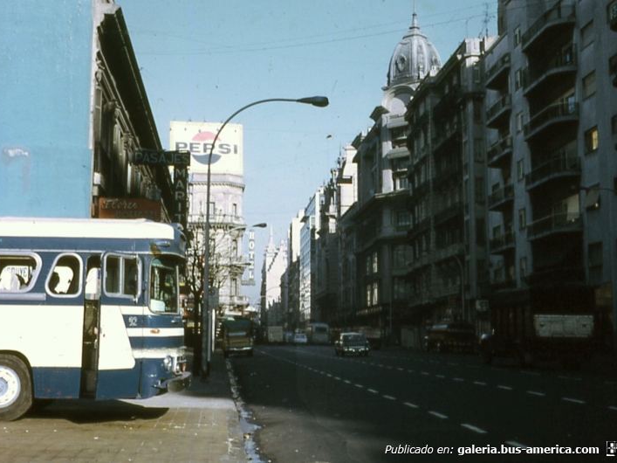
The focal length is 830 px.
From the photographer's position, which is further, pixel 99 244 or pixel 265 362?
pixel 265 362

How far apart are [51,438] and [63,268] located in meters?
3.28

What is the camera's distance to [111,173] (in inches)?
1177

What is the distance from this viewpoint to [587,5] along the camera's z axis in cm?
4593

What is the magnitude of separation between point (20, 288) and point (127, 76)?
788 inches

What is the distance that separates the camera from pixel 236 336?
60455 millimetres

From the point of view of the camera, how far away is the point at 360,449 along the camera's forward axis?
1119cm

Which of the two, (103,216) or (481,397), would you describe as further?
(103,216)

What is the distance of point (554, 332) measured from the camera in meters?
33.0

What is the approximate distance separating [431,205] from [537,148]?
2645 centimetres

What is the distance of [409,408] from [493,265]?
47.5 m

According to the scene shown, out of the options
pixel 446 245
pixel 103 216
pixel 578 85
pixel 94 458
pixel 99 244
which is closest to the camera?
pixel 94 458

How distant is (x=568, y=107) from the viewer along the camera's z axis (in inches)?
1898

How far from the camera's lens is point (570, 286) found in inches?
1323

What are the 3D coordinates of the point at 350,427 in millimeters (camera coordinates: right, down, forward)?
(692, 3238, 13729)

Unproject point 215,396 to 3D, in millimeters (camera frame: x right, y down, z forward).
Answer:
(-2309, 4067, 20568)

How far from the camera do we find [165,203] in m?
59.9

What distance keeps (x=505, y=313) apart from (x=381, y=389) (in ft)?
53.9

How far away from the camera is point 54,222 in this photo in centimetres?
1369

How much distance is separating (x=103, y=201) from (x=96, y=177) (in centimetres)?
166

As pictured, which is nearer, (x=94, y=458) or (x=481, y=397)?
(x=94, y=458)

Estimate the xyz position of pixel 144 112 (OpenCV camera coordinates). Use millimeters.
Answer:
(-7360, -5344, 37348)

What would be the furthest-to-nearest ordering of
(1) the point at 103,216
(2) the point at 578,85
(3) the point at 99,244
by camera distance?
(2) the point at 578,85, (1) the point at 103,216, (3) the point at 99,244
